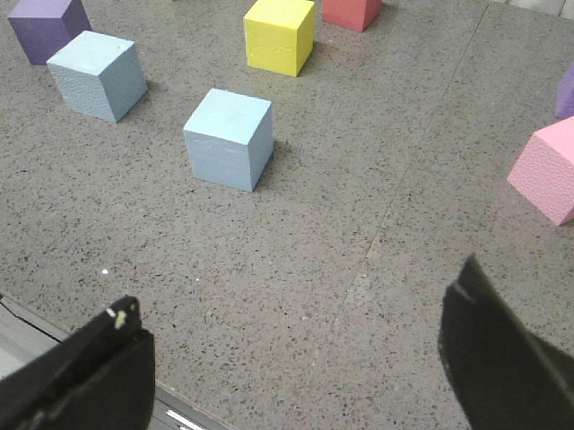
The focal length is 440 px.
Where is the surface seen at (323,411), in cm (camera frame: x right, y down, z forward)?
(2.5, 13.3, 28.6)

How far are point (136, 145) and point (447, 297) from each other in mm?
386

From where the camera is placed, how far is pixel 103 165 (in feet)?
1.38

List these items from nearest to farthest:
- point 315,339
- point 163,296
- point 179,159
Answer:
point 315,339, point 163,296, point 179,159

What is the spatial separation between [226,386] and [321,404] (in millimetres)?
64

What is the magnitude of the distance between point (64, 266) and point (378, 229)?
256 millimetres

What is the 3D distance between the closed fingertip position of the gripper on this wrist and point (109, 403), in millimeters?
47

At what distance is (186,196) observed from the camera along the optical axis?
0.40m

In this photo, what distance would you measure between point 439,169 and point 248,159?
18.2 cm

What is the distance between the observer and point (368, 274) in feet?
1.14

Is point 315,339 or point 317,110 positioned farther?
point 317,110

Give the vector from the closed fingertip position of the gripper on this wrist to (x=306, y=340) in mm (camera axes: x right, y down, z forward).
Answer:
(13, 65, 198)

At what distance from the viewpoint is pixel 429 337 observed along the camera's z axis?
31.7 centimetres

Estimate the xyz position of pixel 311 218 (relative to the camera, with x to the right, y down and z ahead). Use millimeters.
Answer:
(24, 12, 382)

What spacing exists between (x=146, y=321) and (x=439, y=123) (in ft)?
1.11

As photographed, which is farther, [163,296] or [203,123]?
[203,123]

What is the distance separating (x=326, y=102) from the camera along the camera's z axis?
48.0 cm

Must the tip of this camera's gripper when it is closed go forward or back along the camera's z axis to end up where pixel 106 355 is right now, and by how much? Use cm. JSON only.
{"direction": "back", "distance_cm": 2.4}

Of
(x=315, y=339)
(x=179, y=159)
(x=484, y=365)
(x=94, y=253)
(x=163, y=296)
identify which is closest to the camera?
(x=484, y=365)

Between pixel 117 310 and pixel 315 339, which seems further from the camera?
pixel 315 339

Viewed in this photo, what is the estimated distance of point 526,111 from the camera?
47.1cm

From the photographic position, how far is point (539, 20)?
23.04 inches

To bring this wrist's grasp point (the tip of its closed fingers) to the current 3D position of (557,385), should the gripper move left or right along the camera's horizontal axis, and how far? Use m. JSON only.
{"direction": "right", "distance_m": 0.040}

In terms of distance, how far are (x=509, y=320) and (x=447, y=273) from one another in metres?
0.27

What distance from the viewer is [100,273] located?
34.9 centimetres

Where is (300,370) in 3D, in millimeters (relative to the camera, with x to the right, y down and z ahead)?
(11, 113, 302)

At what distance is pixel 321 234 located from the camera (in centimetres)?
37.2
